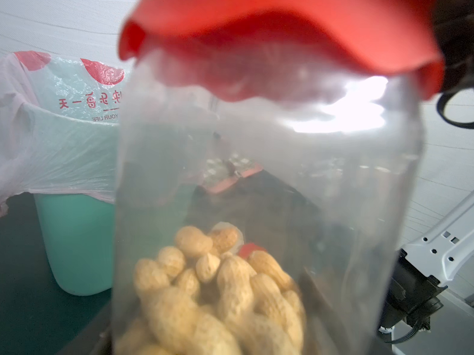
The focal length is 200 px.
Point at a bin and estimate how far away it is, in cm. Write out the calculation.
Location: (78, 244)
Endpoints: (44, 244), (113, 245)
Size in the image = sqrt((113 - 44)^2 + (245 - 244)^2) = 69 px
Actual size: about 8.1 cm
Distance = focal length * actual size / size in the image = 200 * 8.1 / 69 = 23.5 cm
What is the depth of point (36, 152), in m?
0.16
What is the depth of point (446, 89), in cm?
13.0
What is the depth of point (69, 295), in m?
0.28
